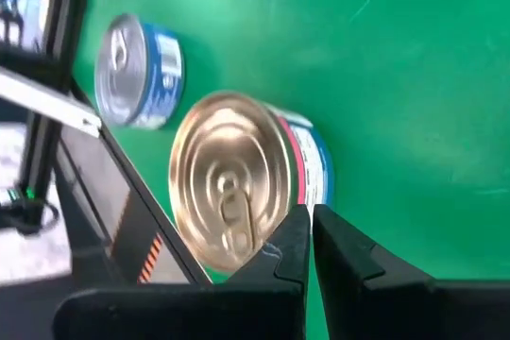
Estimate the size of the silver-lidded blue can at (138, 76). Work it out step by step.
Actual size ≈ 7.6 cm
Edges: (132, 126), (146, 23)
Apparent size = √((146 - 132)² + (126 - 23)²) = 104 px
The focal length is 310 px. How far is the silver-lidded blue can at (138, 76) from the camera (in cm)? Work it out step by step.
Distance from the camera = focal length × actual size / apparent size = 310 × 7.6 / 104 = 22.7 cm
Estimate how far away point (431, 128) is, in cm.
13.2
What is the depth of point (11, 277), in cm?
176.6
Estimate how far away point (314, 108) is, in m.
0.170
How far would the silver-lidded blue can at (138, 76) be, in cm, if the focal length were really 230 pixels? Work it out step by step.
Distance from the camera = focal length × actual size / apparent size = 230 × 7.6 / 104 = 16.8 cm
